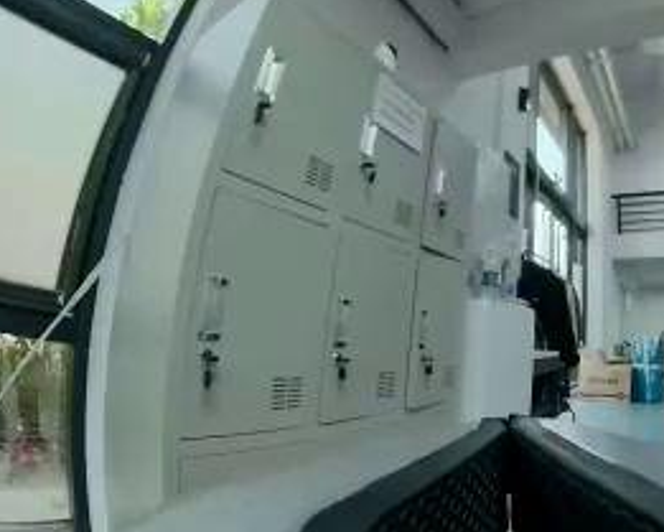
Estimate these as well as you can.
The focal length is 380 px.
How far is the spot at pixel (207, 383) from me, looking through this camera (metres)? 0.661
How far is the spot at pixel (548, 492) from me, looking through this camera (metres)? 0.081
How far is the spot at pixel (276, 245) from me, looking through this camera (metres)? 0.776
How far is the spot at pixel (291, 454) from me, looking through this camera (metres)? 0.783
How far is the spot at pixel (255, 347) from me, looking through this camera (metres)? 0.746
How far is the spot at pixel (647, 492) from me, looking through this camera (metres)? 0.053
